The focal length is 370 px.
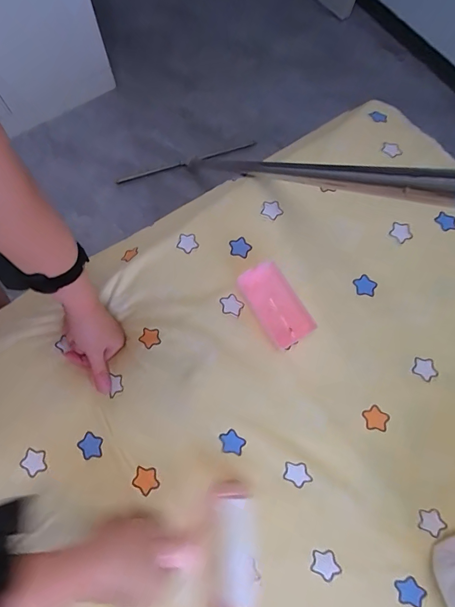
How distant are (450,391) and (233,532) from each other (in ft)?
1.06

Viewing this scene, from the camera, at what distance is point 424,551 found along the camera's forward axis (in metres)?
0.45

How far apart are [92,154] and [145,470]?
963mm

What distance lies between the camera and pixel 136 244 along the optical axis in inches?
21.63

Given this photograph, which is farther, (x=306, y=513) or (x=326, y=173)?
(x=306, y=513)

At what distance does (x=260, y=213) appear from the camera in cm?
53.8

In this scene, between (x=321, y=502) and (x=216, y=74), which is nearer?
(x=321, y=502)

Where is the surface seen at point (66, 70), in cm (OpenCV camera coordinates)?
(-44.8, -64.9, 97.3)

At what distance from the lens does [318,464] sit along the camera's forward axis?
18.07 inches

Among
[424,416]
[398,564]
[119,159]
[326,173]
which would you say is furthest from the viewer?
[119,159]

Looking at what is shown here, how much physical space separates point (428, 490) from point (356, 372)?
0.15 meters

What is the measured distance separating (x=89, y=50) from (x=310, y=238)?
3.027 ft

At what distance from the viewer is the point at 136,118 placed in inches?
45.80

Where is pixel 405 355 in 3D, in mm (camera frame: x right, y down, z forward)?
(232, 67, 500)

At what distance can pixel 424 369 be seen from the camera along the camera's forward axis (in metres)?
0.50

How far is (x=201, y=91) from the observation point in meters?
1.22

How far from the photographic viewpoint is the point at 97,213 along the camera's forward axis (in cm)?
110.6

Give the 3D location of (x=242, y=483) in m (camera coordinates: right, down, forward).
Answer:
(0.017, 0.212, 0.450)

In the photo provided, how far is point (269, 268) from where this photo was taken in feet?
1.59

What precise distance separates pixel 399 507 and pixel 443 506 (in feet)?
0.18

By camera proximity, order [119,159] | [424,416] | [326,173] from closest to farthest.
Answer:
[326,173] → [424,416] → [119,159]

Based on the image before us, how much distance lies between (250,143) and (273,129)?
85 mm
